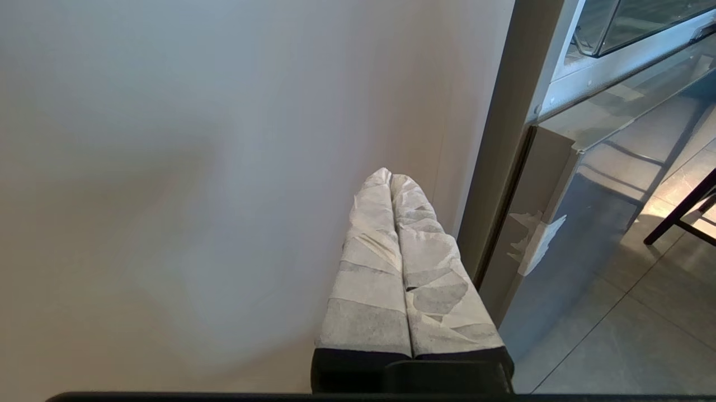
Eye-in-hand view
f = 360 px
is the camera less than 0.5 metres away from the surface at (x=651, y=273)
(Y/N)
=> N
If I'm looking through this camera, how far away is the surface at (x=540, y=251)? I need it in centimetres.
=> Close to 45.9 centimetres.
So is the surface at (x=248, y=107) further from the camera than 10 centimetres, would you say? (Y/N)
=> Y
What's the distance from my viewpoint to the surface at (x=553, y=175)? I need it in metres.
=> Depth: 0.395 metres.
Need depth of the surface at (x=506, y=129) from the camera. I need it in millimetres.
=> Somewhere near 413 millimetres.
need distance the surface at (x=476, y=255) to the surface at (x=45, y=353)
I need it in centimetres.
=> Looks like 48.4 centimetres.
